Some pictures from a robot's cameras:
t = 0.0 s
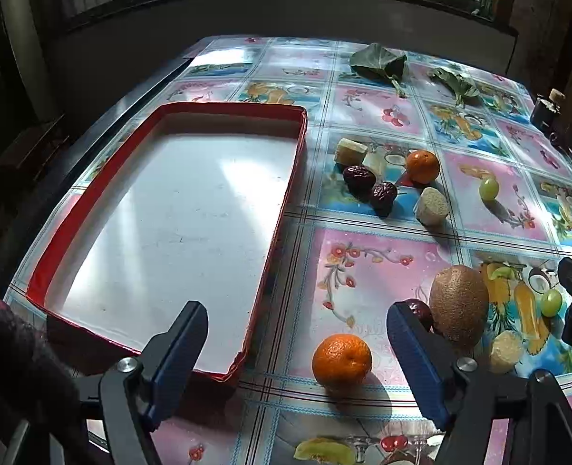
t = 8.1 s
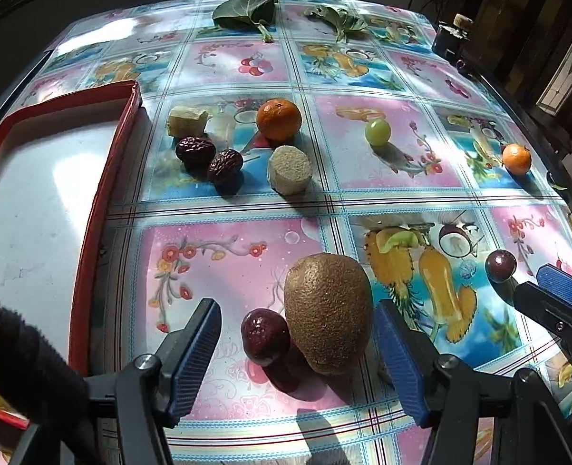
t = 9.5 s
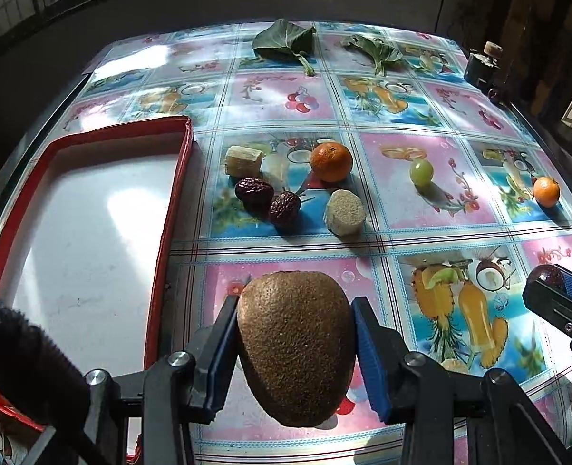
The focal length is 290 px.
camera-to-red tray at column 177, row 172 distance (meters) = 0.220
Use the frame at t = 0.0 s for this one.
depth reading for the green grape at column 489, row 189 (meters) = 0.259
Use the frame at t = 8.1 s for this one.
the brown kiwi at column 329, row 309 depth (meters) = 0.130
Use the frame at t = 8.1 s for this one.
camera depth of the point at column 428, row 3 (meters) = 0.997
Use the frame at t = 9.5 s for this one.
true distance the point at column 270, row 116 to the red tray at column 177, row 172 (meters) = 0.141
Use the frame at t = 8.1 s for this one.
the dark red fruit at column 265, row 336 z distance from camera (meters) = 0.134
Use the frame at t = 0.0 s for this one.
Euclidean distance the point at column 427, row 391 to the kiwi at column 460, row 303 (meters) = 0.111
